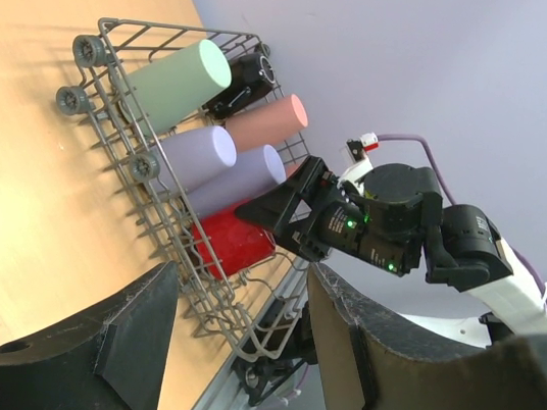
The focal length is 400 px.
Is the surface at (434, 174) more in the foreground than the surface at (488, 117)? Answer yes or no.
Yes.
Please report the distance between the lens and the surface at (308, 225). In millimetres, please. Say it as you would aloud.
Four hundred fifty-five millimetres.
So how far away from us is the surface at (496, 13) in this picture, in millimetres? Say it as you would aloud.
Six hundred sixty-five millimetres.
Which is the more distant of the surface at (13, 337) and the surface at (160, 162)?
The surface at (160, 162).
Does the surface at (346, 30) lie beyond 580 millimetres of the camera? Answer yes or no.
Yes.
How far is the surface at (308, 225) to the surface at (160, 162), in millimetres? Say it as you would aloud.
One hundred seventy-nine millimetres.
Could you work out the distance between the surface at (488, 117) and the surface at (346, 30), in millimetres? Say it as you would aloud.
Two hundred ninety-six millimetres.
